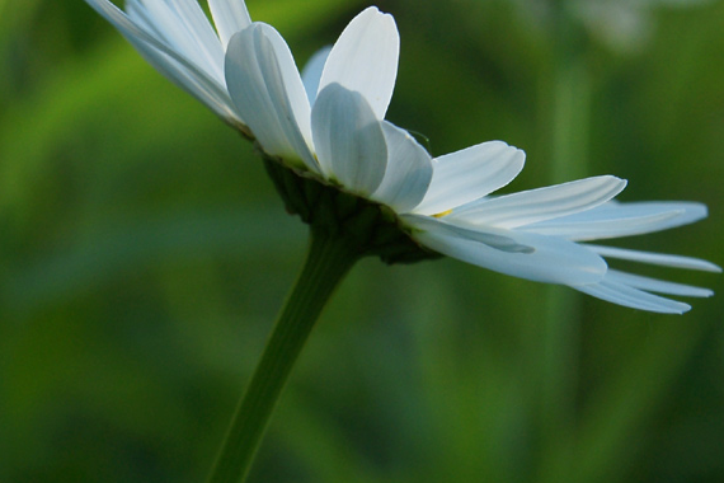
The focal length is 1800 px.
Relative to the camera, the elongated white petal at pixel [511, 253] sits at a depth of 11.6 centimeters.
